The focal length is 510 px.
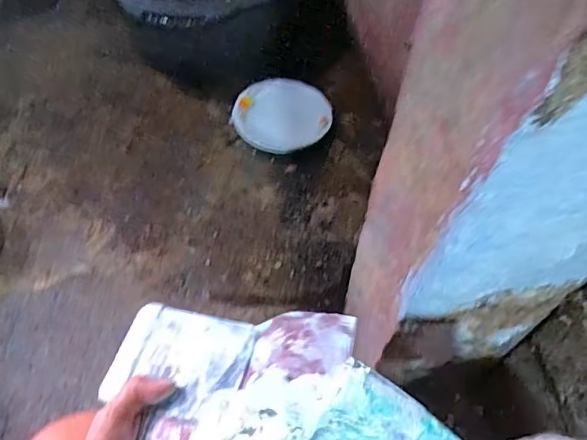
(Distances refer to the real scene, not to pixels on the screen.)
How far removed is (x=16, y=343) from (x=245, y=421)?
608 millimetres

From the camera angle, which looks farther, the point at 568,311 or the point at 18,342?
the point at 18,342

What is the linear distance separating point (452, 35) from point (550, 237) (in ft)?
0.568

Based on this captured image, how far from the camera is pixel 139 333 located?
1.332ft

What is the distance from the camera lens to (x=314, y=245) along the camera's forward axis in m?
0.956

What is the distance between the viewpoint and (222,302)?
855mm

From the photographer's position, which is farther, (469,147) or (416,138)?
(416,138)

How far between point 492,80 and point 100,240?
81.0 centimetres

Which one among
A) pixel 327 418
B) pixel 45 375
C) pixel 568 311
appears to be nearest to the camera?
pixel 327 418

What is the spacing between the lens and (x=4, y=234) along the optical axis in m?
0.942

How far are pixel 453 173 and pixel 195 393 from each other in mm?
241

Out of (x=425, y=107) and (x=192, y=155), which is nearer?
(x=425, y=107)

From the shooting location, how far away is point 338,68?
117.8 cm

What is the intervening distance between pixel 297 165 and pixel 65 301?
51.9 cm

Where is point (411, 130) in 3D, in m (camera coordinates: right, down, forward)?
(0.094, -0.071, 0.405)

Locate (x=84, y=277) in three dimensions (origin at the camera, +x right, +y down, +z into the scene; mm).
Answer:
(-363, 100, 882)

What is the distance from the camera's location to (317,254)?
94.5 cm

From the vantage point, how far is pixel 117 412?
352 millimetres

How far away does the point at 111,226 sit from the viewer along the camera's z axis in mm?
960

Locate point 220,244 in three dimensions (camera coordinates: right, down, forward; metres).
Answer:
(-0.136, 0.045, 0.941)

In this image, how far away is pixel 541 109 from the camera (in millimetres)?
257

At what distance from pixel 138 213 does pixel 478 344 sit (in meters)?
0.657

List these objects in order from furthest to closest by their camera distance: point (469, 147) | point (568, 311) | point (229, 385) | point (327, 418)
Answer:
point (568, 311), point (229, 385), point (469, 147), point (327, 418)
